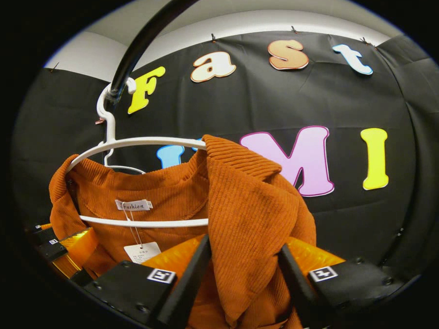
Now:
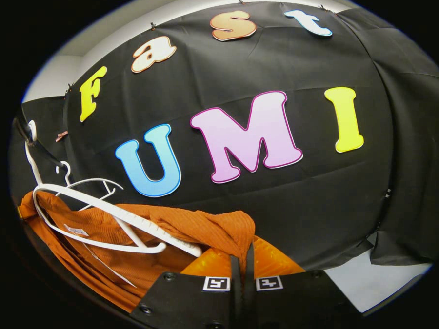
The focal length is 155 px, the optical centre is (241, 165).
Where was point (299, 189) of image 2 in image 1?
[323, 219]
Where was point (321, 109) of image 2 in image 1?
[355, 147]
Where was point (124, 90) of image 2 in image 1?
[180, 95]
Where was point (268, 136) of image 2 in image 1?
[307, 167]
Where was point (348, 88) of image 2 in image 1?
[381, 129]
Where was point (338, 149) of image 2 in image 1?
[365, 187]
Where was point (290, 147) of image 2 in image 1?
[324, 180]
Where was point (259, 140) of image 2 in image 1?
[299, 169]
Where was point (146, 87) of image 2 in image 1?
[202, 97]
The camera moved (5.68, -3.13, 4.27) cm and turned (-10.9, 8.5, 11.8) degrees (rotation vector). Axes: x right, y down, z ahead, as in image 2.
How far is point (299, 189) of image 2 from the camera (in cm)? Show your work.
In image 1: (323, 219)
Lens distortion: too large to triangulate
Depth by eye ≈ 57.2 cm
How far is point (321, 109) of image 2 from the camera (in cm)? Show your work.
In image 1: (355, 147)
Lens distortion: too large to triangulate
Depth by eye ≈ 49.2 cm
